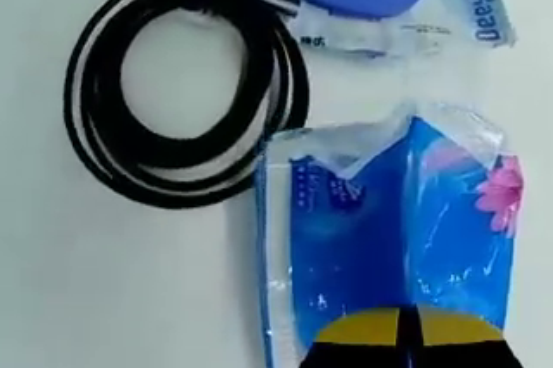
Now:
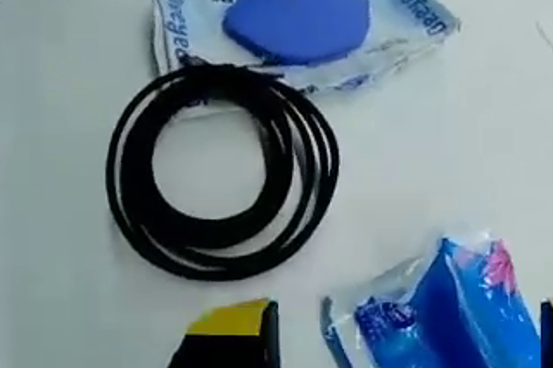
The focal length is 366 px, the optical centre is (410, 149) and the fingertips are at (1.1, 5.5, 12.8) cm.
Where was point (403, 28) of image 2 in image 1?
[455, 18]
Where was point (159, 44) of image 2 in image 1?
out of view
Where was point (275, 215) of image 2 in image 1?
[219, 154]
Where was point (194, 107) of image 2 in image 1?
[192, 12]
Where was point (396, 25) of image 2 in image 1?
[449, 11]
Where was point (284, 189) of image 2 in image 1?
[239, 131]
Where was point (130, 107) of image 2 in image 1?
out of view
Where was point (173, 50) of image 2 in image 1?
out of view
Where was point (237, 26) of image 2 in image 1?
out of view
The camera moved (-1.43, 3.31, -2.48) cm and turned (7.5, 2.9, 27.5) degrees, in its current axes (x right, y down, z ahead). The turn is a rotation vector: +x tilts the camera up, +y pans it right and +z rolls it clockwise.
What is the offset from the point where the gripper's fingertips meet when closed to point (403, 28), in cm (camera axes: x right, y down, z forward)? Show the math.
Match in image 1: (455, 18)
Lens distortion: small
With the camera's turn undone = (455, 18) rotated by (-7.5, -2.9, -27.5) degrees = (384, 67)
Disparity in y = 67 - 28 = 39 px
Pixels from centre = 67 - 149 = -82 px
Depth = (focal length * move down - pixels from centre * move ahead) / disparity = (366 * 3.31 - (-82) * (-2.48)) / 39 = (1211.46 - 203.36) / 39 = 1008.1 / 39 = 25.8 cm
Right of the camera ~ -0.5 cm
Down from the camera ~ -8.9 cm
From the fingertips = (right, down, depth) - fingertips = (-0.5, -8.9, 25.8) - (1.1, 5.5, 12.8) = (-1.6, -14.4, 13.0) cm
Is that point where the fingertips would close? no
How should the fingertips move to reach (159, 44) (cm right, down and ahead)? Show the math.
Match in image 1: out of view, so can't triangulate
Depth ~ 17.5 cm
Right of the camera ~ -15.0 cm
Down from the camera ~ -6.3 cm
From the fingertips = (right, down, depth) - fingertips = (-15.0, -6.3, 17.5) - (1.1, 5.5, 12.8) = (-16.1, -11.8, 4.7) cm
Is that point where the fingertips would close? no
